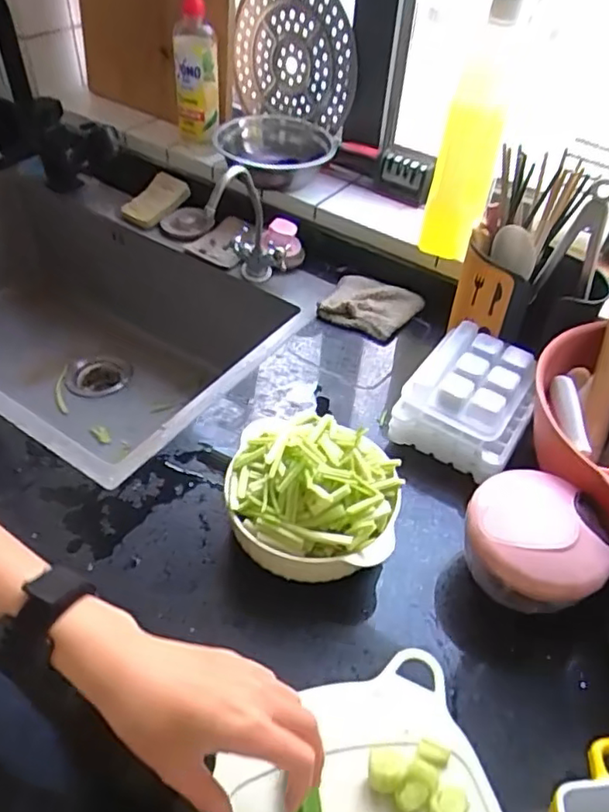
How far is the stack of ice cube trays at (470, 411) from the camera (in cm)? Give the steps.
Opposite edges: (499, 339), (436, 460)
Real span: about 15.1 cm
Apparent span = sqrt((499 - 436)^2 + (460 - 339)^2) = 136 px
Focal length: about 610 px
Distance = focal length * real span / apparent span = 610 * 15.1 / 136 = 67.7 cm
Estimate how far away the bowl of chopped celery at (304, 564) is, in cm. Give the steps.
Opposite edges: (228, 465), (387, 558)
Real span: about 17.1 cm
Apparent span = sqrt((387 - 228)^2 + (558 - 465)^2) = 184 px
Distance = focal length * real span / apparent span = 610 * 17.1 / 184 = 56.7 cm
